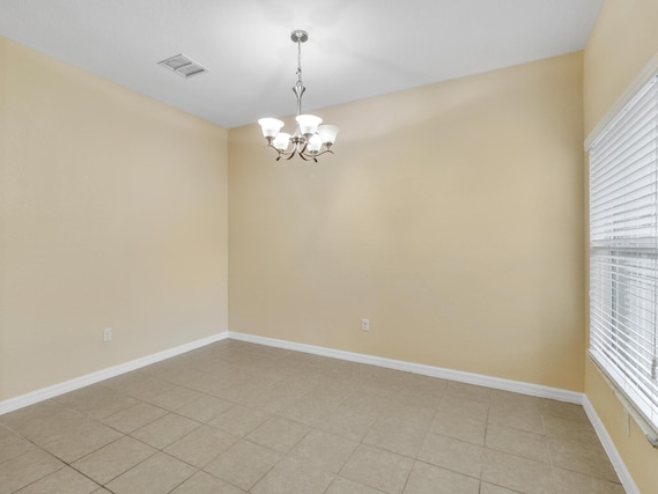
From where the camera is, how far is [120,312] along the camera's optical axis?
323cm

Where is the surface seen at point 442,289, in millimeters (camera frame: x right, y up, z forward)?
(1073, -409, 3272)

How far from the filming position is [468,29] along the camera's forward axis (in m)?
2.51

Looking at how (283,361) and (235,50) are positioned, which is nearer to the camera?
(235,50)

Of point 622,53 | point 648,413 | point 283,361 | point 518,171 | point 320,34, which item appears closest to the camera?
point 648,413

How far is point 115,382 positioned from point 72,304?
2.66 feet

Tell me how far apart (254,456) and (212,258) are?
9.05 ft

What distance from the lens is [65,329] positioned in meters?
2.79

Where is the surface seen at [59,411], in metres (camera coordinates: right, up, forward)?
(-2.06, -1.25, 2.45)

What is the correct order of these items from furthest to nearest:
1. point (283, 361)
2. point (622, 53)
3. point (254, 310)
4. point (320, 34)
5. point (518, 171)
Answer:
point (254, 310)
point (283, 361)
point (518, 171)
point (320, 34)
point (622, 53)

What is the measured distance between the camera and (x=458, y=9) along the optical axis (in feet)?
7.55

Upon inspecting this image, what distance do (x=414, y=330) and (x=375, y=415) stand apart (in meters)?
1.08

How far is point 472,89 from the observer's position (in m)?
3.15

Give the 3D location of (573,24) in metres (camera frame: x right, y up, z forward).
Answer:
(1.72, 1.57, 2.47)

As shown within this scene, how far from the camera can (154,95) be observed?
3462 mm

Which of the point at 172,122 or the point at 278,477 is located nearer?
the point at 278,477

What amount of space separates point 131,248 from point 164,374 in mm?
1306

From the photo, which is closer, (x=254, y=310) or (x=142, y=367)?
(x=142, y=367)

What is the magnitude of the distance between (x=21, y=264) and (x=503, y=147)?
410 centimetres

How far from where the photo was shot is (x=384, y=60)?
289 centimetres

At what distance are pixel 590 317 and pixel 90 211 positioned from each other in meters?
4.24

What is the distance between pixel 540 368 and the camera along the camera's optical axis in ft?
9.58

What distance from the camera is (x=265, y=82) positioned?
3.23 m
